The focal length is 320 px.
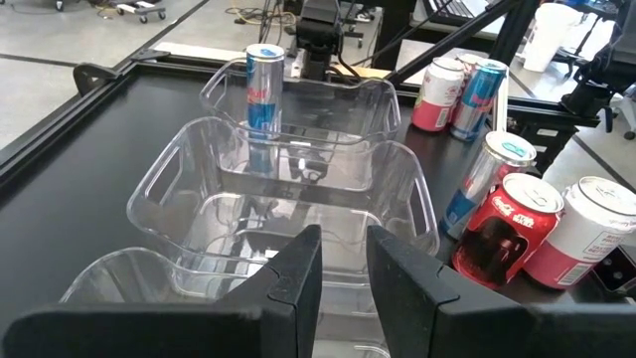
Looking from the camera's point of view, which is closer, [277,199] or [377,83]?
[277,199]

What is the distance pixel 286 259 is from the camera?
0.252 ft

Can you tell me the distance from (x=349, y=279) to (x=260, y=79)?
29.4 cm

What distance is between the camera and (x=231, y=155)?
1.347ft

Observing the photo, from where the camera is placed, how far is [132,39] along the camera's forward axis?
3.145m

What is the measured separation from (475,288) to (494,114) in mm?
657

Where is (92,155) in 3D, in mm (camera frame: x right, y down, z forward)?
(-322, -38, 451)

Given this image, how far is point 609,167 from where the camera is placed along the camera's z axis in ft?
6.708

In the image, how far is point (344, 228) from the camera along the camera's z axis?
0.394 m

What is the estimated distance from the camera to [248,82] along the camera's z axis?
0.461 m

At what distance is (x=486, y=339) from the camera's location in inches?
1.86

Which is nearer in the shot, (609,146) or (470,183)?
(470,183)

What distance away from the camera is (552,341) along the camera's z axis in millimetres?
36

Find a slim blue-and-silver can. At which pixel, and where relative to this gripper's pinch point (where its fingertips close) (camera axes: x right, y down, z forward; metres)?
(264,89), offset (-0.090, -0.153, 0.351)

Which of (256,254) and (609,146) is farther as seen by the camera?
(609,146)

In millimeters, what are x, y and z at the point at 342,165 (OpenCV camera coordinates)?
(33, -26, 488)

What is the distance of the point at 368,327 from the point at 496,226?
0.507ft

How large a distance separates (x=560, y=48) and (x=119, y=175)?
4295 mm
